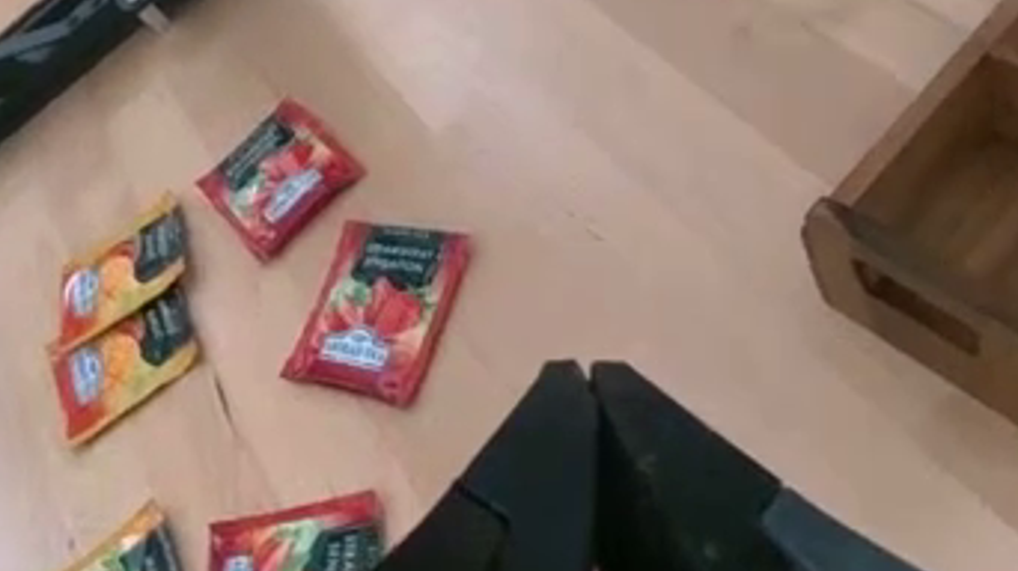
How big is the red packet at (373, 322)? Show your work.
True span ≈ 7.3 cm
Edges: (347, 389), (411, 229)
Apparent span = √((411 - 347)² + (389 - 229)²) = 172 px
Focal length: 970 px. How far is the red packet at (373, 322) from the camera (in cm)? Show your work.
Depth = focal length · true span / apparent span = 970 · 7.3 / 172 = 41.2 cm
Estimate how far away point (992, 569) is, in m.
0.267
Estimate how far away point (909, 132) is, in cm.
29.0
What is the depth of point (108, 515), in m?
0.411
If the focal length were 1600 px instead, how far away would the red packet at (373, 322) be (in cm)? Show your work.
Depth = focal length · true span / apparent span = 1600 · 7.3 / 172 = 67.9 cm
